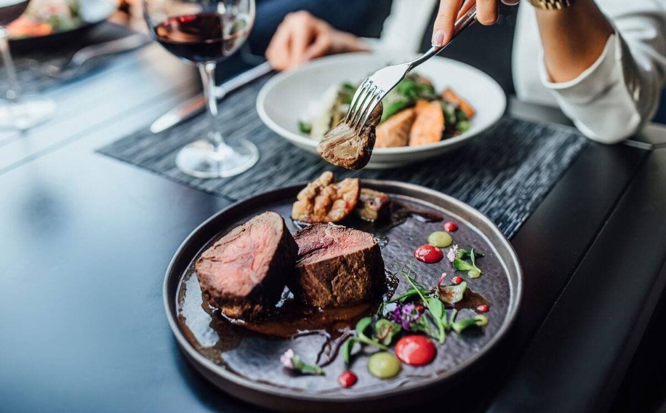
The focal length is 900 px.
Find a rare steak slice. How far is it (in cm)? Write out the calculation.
Position in the image: (248, 266)
Edge pixels: (213, 305), (284, 224)
Span in the image = sqrt((284 - 213)**2 + (305 - 224)**2) = 108 px
Physical span ~ 7.4 cm
Distance from the camera = focal length * physical span / span in the image = 900 * 7.4 / 108 = 61.7 cm
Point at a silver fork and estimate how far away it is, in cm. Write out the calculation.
Position in the image: (393, 78)
Edge pixels: (345, 118), (475, 9)
Span in the image = sqrt((475 - 345)**2 + (118 - 9)**2) = 170 px
Physical span ~ 12.9 cm
Distance from the camera = focal length * physical span / span in the image = 900 * 12.9 / 170 = 68.3 cm
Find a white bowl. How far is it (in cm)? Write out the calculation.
Position in the image: (358, 67)
Edge pixels: (258, 97), (504, 101)
Span in the image = sqrt((504 - 258)**2 + (101 - 97)**2) = 246 px
Physical span ~ 25.1 cm
Distance from the camera = focal length * physical span / span in the image = 900 * 25.1 / 246 = 91.8 cm
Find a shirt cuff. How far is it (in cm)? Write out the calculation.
Position in the image: (589, 75)
Edge pixels: (553, 91), (620, 57)
Span in the image = sqrt((620 - 553)**2 + (91 - 57)**2) = 75 px
Physical span ~ 6.9 cm
Distance from the camera = focal length * physical span / span in the image = 900 * 6.9 / 75 = 82.8 cm
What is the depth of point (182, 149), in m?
0.87
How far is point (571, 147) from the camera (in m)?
0.85
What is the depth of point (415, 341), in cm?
59.7
